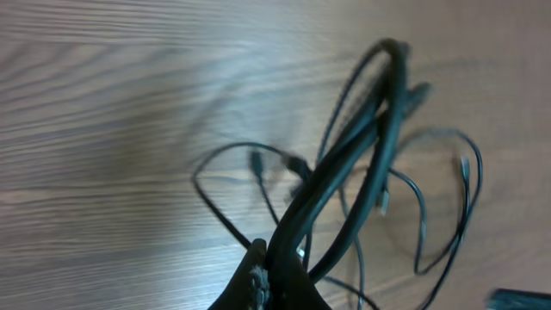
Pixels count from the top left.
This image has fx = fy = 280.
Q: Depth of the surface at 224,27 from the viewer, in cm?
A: Roughly 26.6 cm.
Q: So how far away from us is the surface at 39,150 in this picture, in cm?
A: Roughly 24.1 cm.
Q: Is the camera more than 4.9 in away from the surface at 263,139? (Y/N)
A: Y.
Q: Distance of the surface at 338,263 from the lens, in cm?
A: Roughly 34.3 cm.
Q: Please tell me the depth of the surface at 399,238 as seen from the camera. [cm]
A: Roughly 36.3 cm.
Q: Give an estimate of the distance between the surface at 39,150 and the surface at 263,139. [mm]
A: Roughly 201 mm.
